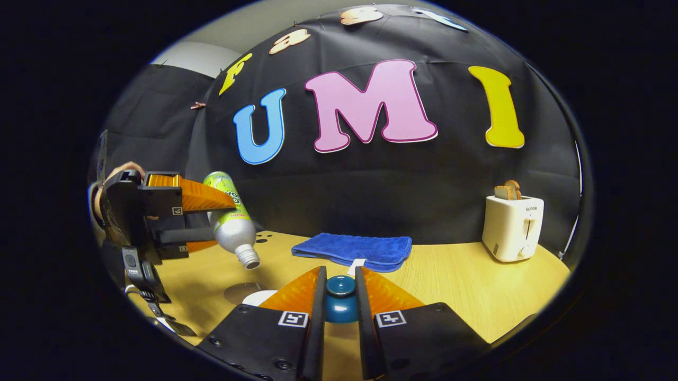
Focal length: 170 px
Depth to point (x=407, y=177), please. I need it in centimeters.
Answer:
43.6 centimeters
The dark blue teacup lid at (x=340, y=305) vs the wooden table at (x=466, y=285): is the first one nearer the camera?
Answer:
yep
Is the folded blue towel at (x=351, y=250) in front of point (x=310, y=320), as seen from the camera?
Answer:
nope
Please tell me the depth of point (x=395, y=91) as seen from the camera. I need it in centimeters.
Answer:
36.3 centimeters
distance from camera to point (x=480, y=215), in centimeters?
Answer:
37.1 centimeters
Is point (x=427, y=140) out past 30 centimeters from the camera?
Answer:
yep
